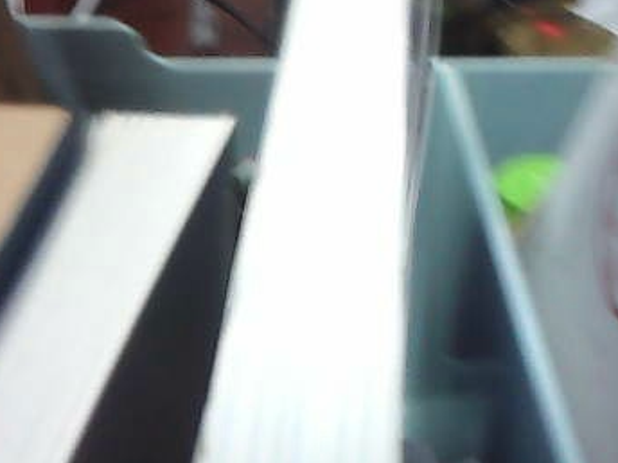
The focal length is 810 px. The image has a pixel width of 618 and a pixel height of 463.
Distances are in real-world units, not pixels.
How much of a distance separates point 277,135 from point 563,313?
126mm

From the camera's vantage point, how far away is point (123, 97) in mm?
231

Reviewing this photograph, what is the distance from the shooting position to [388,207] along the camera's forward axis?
0.290 ft

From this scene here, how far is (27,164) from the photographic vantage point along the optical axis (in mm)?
120

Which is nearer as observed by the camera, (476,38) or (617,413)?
(617,413)

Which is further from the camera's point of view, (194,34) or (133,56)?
(194,34)

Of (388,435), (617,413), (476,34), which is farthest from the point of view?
(476,34)

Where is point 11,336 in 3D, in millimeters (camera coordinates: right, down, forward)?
(-35, 12, 103)

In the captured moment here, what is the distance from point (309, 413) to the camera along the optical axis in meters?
0.072

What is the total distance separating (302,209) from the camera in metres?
0.090

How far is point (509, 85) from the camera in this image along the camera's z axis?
0.242 metres

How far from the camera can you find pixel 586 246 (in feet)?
0.623

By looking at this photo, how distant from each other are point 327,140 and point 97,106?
0.151 m

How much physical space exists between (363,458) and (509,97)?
0.195 m

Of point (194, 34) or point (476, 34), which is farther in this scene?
point (194, 34)

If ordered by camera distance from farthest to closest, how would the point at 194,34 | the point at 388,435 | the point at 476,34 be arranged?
1. the point at 194,34
2. the point at 476,34
3. the point at 388,435

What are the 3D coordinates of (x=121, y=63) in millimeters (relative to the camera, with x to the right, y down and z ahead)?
(-50, -45, 223)

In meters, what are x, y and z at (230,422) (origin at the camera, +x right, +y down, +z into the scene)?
(-0.007, 0.016, 0.072)

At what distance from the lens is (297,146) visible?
9.7 cm

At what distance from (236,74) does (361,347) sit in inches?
6.51

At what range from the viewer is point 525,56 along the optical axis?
1.310 feet
